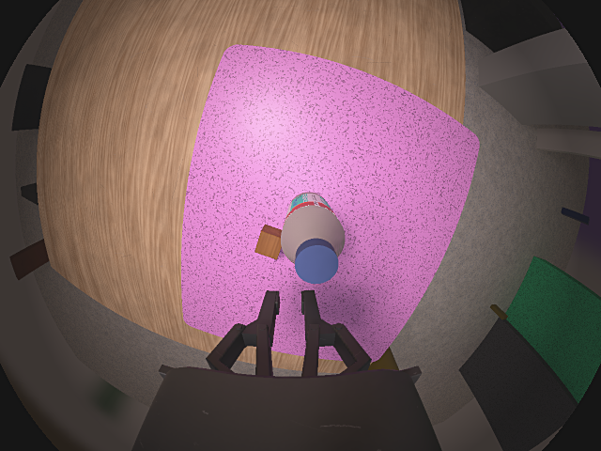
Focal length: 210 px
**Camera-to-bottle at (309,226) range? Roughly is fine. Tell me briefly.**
It's 0.16 m away.

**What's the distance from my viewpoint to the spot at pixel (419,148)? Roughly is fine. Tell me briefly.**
The depth is 0.25 m.

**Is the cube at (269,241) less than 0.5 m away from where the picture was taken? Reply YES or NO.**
YES

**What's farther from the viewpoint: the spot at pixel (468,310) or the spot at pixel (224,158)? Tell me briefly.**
Looks like the spot at pixel (468,310).

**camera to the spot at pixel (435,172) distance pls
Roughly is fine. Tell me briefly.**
Somewhere near 0.26 m.

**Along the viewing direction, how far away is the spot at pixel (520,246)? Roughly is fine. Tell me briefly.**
1.04 m, roughly.

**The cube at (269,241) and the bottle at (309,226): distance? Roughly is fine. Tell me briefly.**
About 0.11 m, straight-line.

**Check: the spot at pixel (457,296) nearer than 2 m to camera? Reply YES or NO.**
YES

